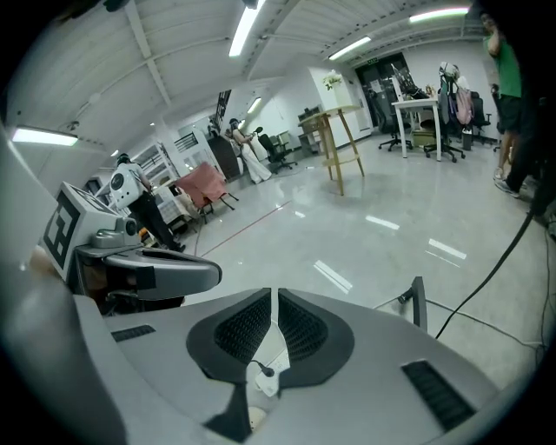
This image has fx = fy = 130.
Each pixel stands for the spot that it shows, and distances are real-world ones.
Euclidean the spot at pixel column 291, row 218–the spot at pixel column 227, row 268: 2 feet
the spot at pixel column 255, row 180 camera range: 10 feet
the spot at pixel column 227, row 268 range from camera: 3 feet
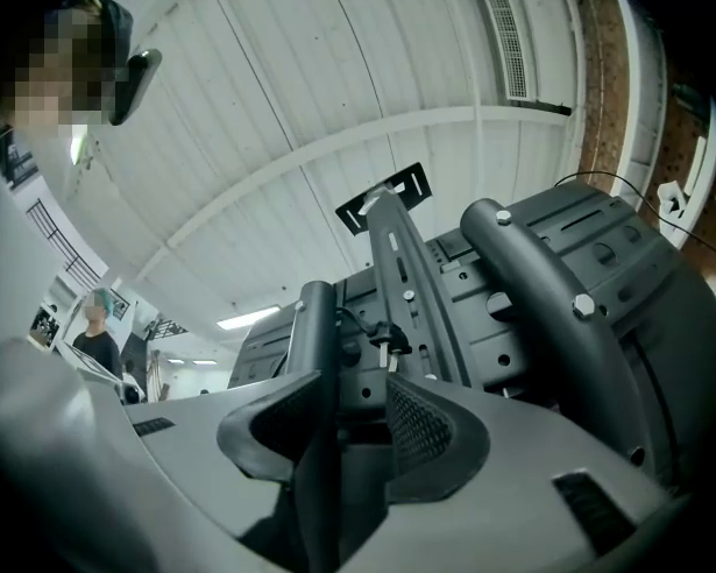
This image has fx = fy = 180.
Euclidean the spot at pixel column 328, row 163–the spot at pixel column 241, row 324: 7 feet
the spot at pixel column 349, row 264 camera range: 7 feet
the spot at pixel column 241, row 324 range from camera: 7 feet
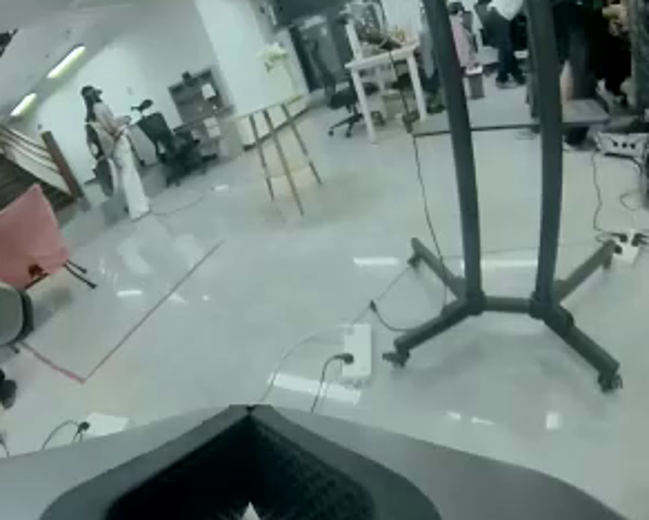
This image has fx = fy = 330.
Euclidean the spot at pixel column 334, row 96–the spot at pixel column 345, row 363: 11 feet
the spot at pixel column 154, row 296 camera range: 6 feet
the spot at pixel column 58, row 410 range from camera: 4 feet
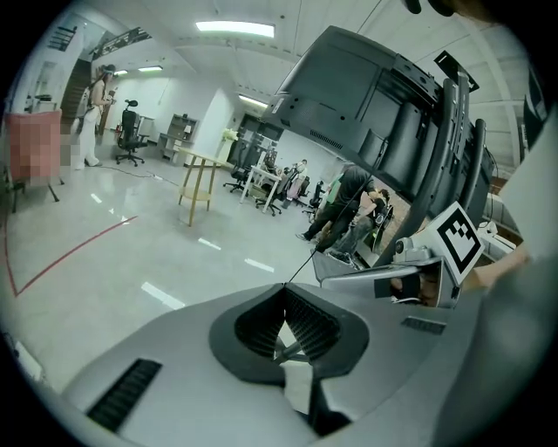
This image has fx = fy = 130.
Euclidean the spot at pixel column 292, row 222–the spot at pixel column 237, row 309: 10 feet
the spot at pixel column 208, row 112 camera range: 9 feet
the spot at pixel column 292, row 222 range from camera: 10 feet
